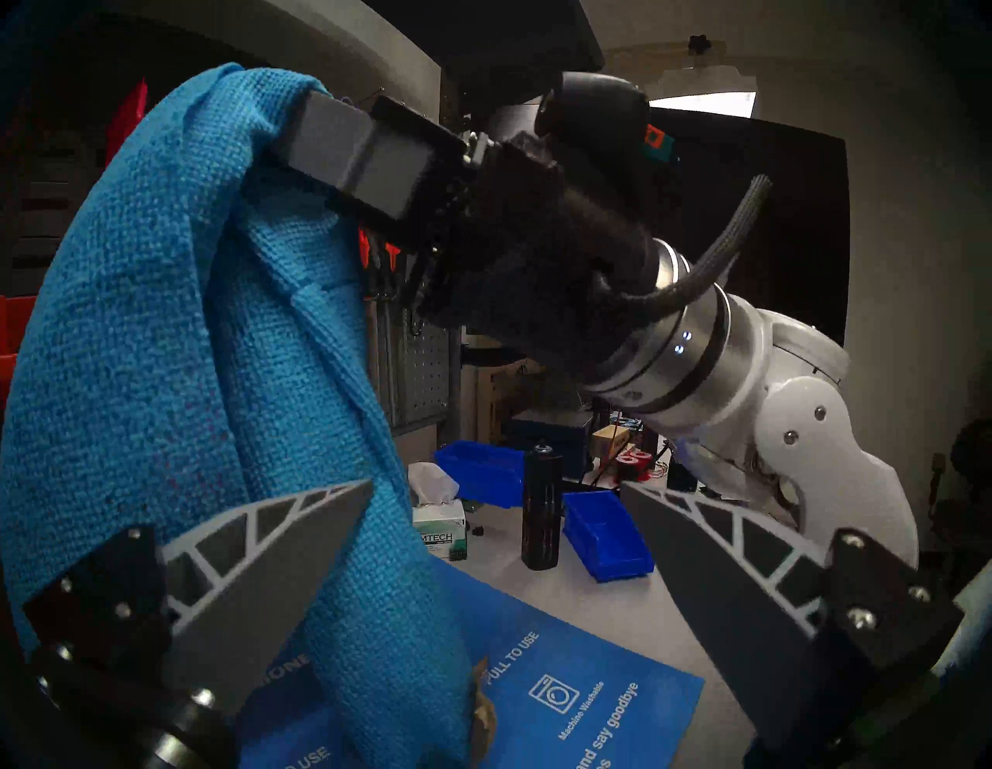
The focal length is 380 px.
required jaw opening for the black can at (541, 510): 6.7 cm.
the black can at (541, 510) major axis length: 22.0 cm.
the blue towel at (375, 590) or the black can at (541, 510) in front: The blue towel.
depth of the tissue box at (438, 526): 63.2 cm.
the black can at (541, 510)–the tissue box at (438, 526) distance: 17.8 cm.
